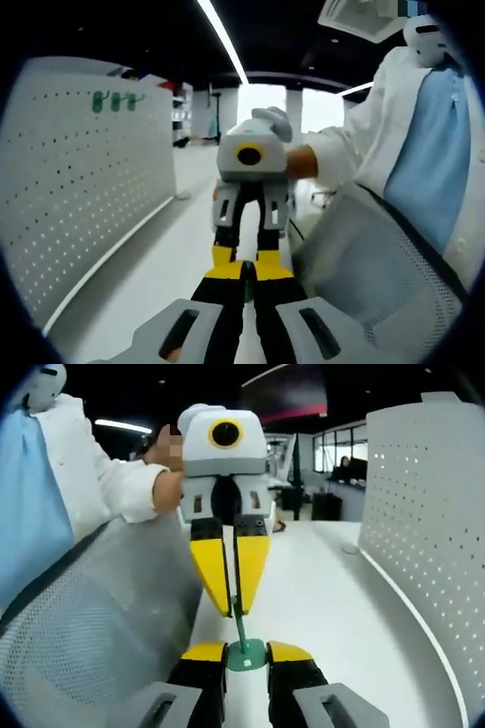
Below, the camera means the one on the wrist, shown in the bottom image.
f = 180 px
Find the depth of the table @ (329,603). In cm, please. 26.2
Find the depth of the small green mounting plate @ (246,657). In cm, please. 8.8
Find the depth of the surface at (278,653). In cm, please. 8.4
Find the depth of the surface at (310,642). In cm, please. 20.0
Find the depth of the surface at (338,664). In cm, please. 16.3
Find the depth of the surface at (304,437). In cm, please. 432.3
